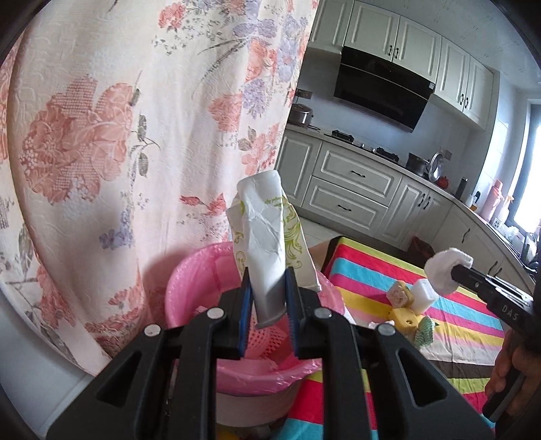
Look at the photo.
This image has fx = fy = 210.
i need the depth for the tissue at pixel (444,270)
17 centimetres
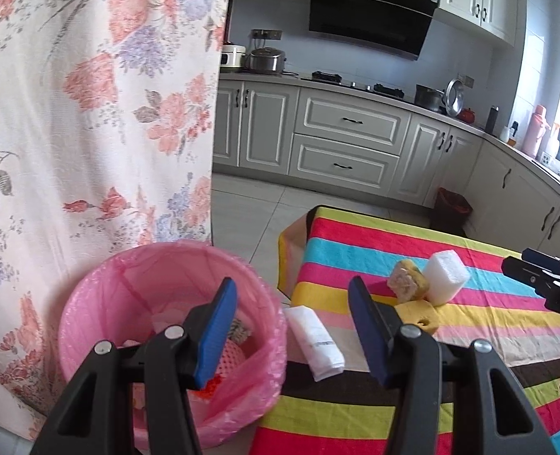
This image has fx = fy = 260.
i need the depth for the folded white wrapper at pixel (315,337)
27 centimetres
